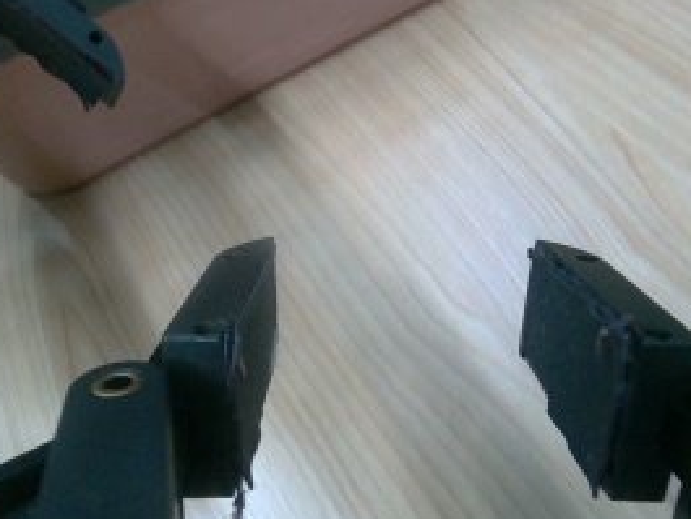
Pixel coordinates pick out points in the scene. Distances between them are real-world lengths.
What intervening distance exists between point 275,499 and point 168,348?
0.13m

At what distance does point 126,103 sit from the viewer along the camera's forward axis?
0.767 ft

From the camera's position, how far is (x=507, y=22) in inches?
10.63

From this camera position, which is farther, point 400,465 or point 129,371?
point 400,465

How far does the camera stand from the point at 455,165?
0.23m

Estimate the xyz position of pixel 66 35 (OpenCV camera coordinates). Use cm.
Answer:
(-6.7, -5.4, 13.5)

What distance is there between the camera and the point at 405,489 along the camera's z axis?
0.18m

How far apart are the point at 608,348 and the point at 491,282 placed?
13.3cm

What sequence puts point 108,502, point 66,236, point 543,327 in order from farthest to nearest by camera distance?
point 66,236, point 543,327, point 108,502

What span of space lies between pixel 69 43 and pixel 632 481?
0.15m

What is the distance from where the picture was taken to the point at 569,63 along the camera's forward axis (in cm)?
25.2

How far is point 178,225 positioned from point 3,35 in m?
0.11

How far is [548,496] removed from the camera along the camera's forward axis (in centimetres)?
17.2

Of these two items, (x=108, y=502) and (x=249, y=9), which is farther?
(x=249, y=9)

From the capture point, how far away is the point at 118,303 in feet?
0.74

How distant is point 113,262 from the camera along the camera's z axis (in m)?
0.24

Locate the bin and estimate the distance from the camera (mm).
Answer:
[225, 37], 234 mm

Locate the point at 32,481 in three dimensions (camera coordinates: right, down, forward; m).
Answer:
(-0.036, 0.026, 0.065)
